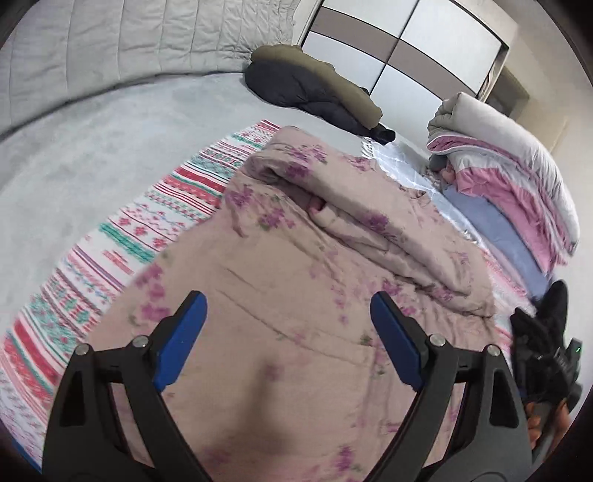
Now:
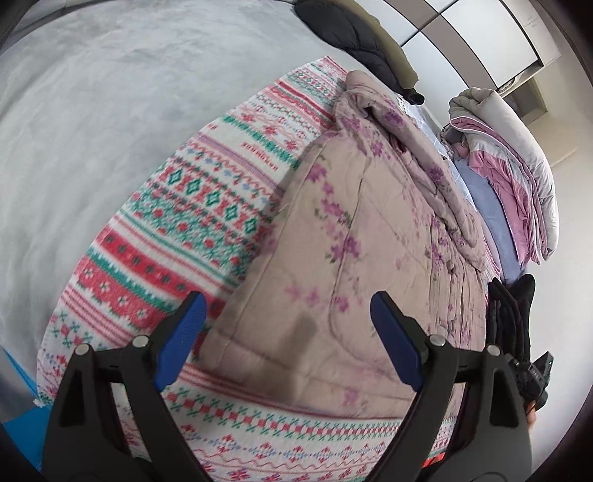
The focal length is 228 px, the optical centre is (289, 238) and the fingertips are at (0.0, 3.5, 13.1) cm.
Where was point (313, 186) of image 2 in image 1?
[138, 291]
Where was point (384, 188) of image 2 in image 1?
[267, 272]
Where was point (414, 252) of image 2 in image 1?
[331, 346]
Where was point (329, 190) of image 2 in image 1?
[159, 293]
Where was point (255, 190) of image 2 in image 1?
[105, 296]
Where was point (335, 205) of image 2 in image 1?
[163, 310]
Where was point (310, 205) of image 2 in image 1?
[126, 312]
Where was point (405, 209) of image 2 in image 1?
[315, 290]
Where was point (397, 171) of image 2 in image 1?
[304, 240]
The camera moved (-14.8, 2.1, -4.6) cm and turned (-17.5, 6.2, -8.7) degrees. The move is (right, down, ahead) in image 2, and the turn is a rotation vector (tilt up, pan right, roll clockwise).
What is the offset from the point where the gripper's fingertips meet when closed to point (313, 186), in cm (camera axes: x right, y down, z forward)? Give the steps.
Match in image 1: (138, 291)
Lens distortion: too large to triangulate
Depth ~ 17.7 cm
Right of the camera = (x - centre x) * depth / focal length = (313 - 289) * 17.7 / 228 = 1.9 cm
Down from the camera = (y - centre y) * depth / focal length = (186 - 238) * 17.7 / 228 = -4.0 cm
Offset = (right, down, depth) - fingertips = (1.9, -4.0, 17.7) - (0.0, 3.5, 13.1) = (1.9, -7.5, 4.6) cm
Is that point where the fingertips would close? no
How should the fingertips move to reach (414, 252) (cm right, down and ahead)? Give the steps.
Match in image 1: (331, 346)
Lens distortion: too large to triangulate
Depth ~ 24.2 cm
Right of the camera ~ 14.9 cm
Down from the camera ~ 1.7 cm
Offset = (right, down, depth) - fingertips = (14.9, 1.7, 24.2) - (0.0, 3.5, 13.1) = (14.9, -1.8, 11.1) cm
Is that point where the fingertips would close? no
